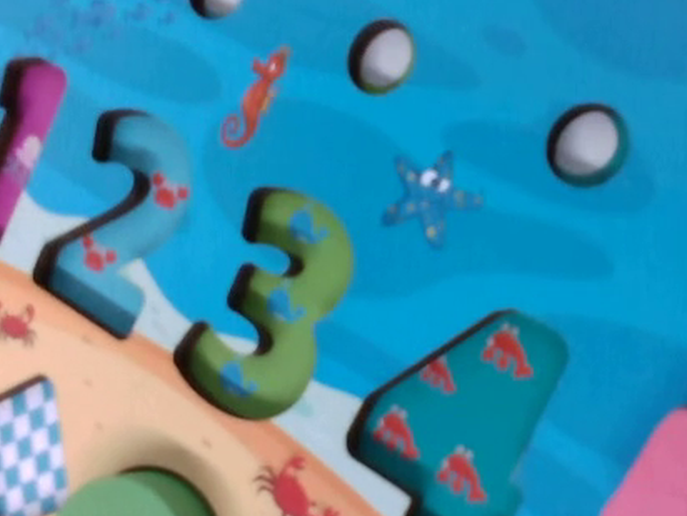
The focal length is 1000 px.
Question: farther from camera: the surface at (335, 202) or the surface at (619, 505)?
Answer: the surface at (335, 202)

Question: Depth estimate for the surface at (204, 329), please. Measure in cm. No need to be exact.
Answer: 18 cm

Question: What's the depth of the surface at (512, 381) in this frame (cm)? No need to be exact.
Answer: 15 cm

